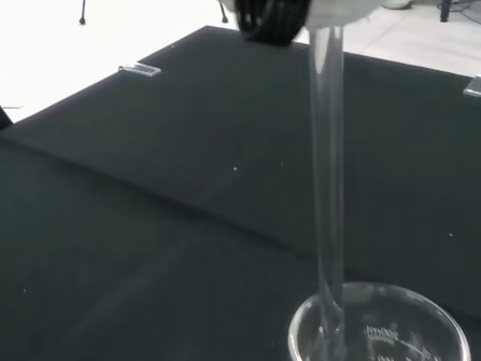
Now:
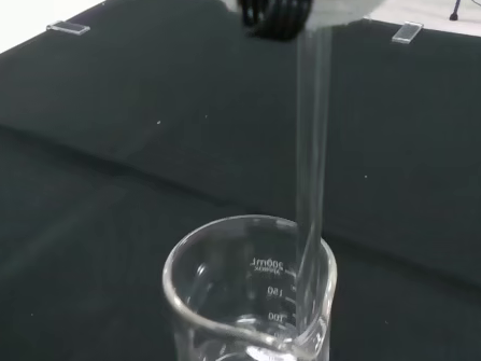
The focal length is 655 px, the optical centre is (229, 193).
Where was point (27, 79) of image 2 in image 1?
[103, 119]
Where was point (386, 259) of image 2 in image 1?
[479, 324]
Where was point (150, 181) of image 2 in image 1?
[230, 229]
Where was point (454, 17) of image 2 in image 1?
out of view
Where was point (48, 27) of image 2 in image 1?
[120, 68]
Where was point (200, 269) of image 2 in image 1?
[318, 337]
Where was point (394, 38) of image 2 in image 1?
[465, 90]
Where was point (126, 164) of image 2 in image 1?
[205, 210]
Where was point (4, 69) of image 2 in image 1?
[80, 109]
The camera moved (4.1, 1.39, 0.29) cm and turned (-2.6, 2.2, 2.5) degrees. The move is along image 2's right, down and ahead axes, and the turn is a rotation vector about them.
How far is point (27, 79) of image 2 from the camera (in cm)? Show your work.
Match in image 1: (103, 119)
Lens distortion: small
Corrected for the turn = (103, 119) rotated by (2.6, -2.2, -2.5) degrees = (72, 94)
Parallax in x = 72 − 27 = 45 px
Pixels from centre = 72 − 229 = -157 px
Depth = (focal length × move right − pixels from centre × move ahead) / parallax = (655 × 4.1 − (-157) × 0.29) / 45 = (2685.5 − (-45.53)) / 45 = 2731.03 / 45 = 60.7 cm
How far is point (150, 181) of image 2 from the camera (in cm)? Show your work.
Match in image 1: (230, 229)
Lens distortion: small
Corrected for the turn = (230, 229) rotated by (2.6, -2.2, -2.5) degrees = (206, 200)
Parallax in x = 206 − 150 = 56 px
Pixels from centre = 206 − 229 = -23 px
Depth = (focal length × move right − pixels from centre × move ahead) / parallax = (655 × 4.1 − (-23) × 0.29) / 56 = (2685.5 − (-6.67)) / 56 = 2692.17 / 56 = 48.1 cm
